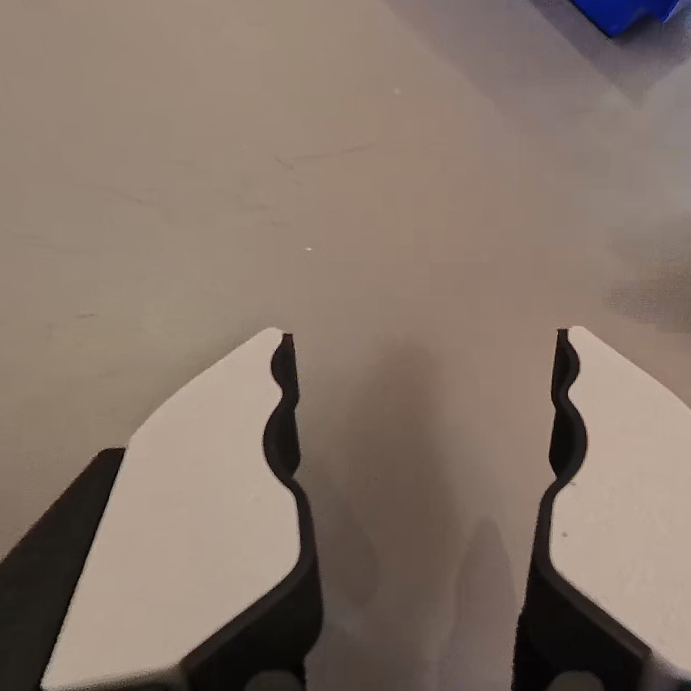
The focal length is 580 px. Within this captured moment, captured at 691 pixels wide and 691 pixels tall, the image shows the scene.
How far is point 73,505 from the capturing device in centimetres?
8.6

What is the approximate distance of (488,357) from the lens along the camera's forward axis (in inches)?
8.37

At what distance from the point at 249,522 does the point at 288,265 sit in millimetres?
142

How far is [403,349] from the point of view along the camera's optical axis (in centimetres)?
20.6

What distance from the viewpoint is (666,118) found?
30.9 cm

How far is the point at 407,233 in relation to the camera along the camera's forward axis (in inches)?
9.07

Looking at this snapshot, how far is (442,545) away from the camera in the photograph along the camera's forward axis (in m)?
0.178

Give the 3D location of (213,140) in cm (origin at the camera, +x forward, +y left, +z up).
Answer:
(22.8, 4.5, 7.5)

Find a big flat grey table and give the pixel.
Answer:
[55,42]

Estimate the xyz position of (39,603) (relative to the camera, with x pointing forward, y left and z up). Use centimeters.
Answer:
(7.2, 3.4, -3.0)

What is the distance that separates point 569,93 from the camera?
296mm

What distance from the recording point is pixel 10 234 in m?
0.195
